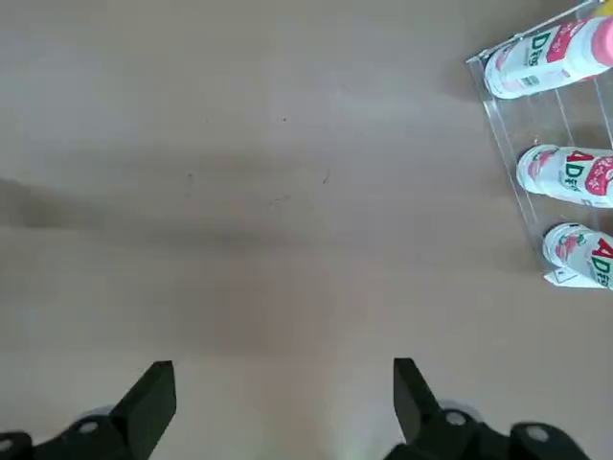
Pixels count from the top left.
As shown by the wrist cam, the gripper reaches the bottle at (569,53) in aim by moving up.
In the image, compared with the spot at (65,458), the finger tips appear higher.
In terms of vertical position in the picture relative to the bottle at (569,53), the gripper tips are further down.
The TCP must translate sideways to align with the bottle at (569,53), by 24.6 centimetres right.
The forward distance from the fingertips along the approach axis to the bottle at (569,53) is 20.4 centimetres.
